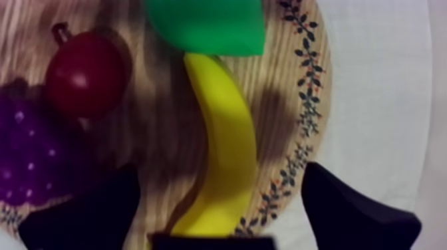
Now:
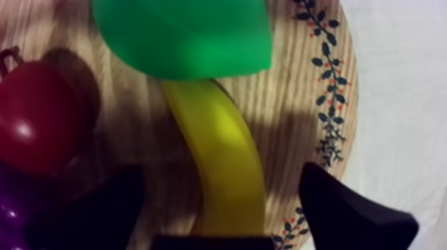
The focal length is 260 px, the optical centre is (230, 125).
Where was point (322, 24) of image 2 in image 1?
[304, 25]
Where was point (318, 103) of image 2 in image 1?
[299, 84]
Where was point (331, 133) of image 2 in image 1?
[309, 110]
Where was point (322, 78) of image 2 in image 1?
[302, 65]
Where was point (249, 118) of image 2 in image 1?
[245, 92]
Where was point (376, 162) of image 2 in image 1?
[350, 142]
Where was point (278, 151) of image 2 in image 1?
[266, 120]
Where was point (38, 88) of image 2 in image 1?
[99, 48]
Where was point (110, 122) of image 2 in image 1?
[138, 88]
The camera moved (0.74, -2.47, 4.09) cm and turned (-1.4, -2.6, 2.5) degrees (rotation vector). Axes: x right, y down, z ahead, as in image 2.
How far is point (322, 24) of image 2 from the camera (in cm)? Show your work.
Same point in image 1: (304, 25)
Lens distortion: too large to triangulate
Estimated depth: about 13.1 cm
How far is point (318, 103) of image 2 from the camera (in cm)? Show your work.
Same point in image 1: (299, 84)
Lens distortion: small
Corrected for the turn = (299, 84) rotated by (1.4, 2.6, -2.5) degrees = (310, 74)
Parallax in y = 74 - 103 = -29 px
Pixels from centre = 74 - 125 = -51 px
Depth = (focal length * move down - pixels from centre * move ahead) / parallax = (260 * (-2.47) - (-51) * 4.09) / (-29) = (-642.2 - (-208.59)) / (-29) = -433.61 / (-29) = 15.0 cm
